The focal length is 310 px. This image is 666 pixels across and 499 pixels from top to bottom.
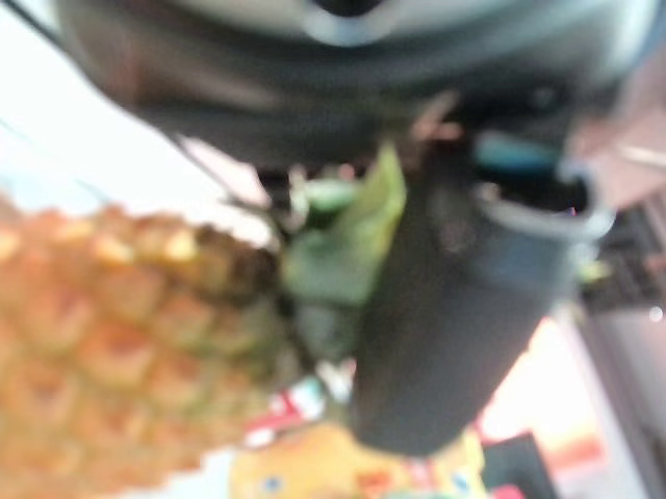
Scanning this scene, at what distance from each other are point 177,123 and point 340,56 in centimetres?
3.4

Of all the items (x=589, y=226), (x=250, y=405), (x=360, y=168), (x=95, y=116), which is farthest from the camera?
(x=95, y=116)

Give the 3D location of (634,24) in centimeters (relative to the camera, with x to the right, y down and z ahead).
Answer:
(4.2, -3.5, 4.5)

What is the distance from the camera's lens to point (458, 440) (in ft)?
0.213

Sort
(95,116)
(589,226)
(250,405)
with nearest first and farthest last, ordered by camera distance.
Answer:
(589,226) → (250,405) → (95,116)

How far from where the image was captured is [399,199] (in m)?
0.063

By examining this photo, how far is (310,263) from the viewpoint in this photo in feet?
0.267

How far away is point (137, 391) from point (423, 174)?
90 mm

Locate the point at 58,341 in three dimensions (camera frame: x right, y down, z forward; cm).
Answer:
(-7.5, 2.1, 8.2)

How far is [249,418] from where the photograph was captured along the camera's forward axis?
9.6 cm

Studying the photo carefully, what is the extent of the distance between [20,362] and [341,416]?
0.082m

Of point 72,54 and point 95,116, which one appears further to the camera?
point 95,116

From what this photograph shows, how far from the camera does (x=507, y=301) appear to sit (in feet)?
0.137

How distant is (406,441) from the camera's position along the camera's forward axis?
0.065m

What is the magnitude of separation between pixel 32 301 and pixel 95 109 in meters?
0.785

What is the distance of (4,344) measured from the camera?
0.255 feet

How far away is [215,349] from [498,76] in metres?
0.090

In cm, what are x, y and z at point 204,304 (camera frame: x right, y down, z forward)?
(-4.1, 1.2, 9.0)

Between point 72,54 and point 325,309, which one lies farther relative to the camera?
point 325,309

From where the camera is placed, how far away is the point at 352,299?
7.5 centimetres

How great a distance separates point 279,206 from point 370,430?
66 mm

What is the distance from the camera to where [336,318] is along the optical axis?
0.254 ft
